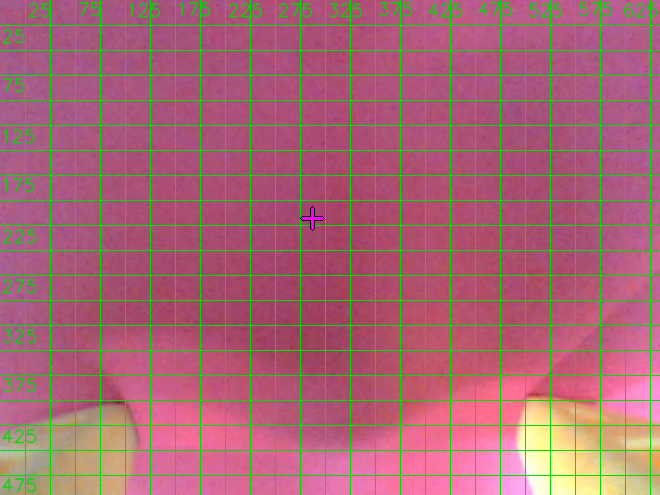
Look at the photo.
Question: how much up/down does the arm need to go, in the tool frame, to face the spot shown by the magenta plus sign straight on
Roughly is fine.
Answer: Up: 5 cm

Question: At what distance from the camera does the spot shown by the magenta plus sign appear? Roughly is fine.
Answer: 7 cm

